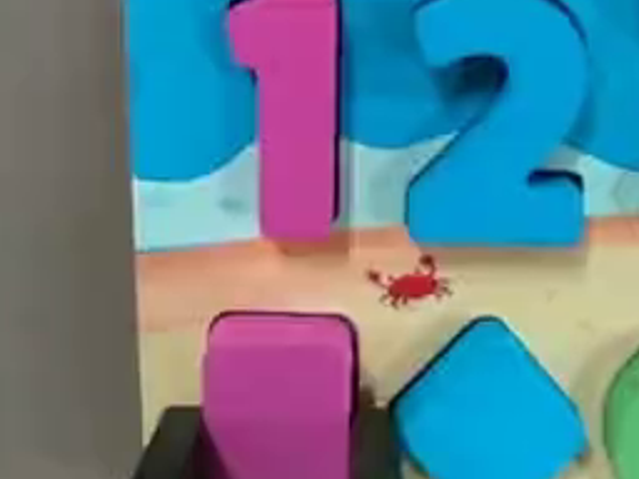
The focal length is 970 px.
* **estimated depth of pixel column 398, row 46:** 14.4 cm
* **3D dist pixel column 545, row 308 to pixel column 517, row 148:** 2.9 cm
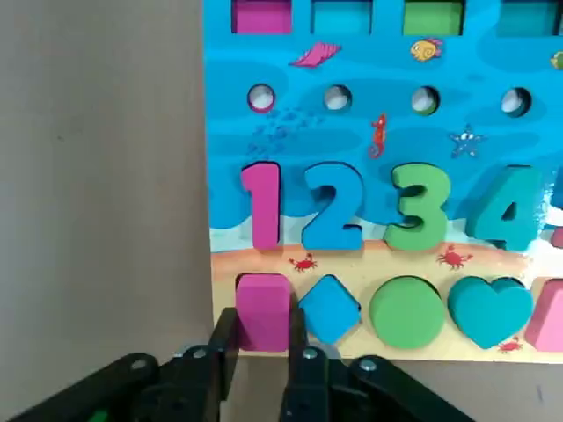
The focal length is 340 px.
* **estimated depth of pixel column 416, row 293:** 15.8 cm
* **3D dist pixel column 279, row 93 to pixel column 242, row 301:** 9.0 cm
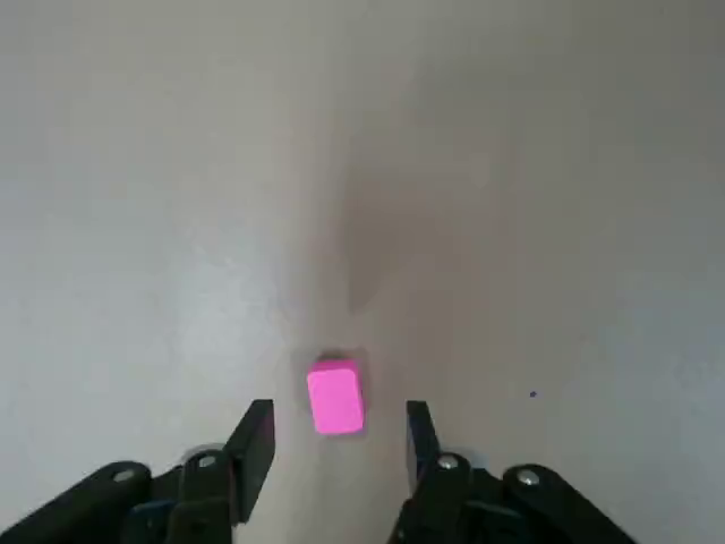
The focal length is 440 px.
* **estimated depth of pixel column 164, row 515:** 8.4 cm
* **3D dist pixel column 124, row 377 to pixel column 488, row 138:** 21.5 cm
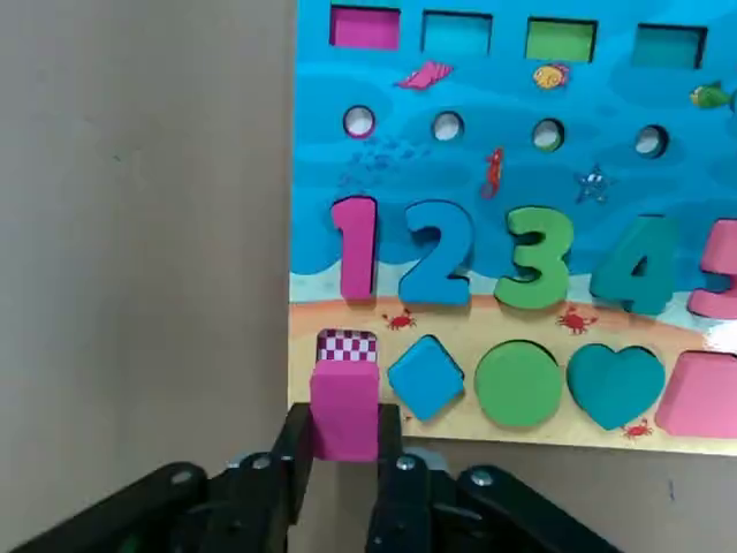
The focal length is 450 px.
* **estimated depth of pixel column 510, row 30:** 15.8 cm
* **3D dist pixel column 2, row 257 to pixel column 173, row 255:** 7.1 cm
